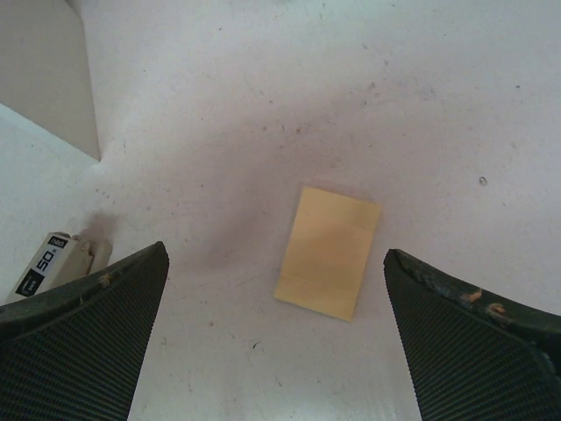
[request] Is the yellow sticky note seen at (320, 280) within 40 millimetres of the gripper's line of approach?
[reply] no
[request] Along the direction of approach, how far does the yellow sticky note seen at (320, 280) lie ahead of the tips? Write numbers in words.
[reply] twenty-seven millimetres
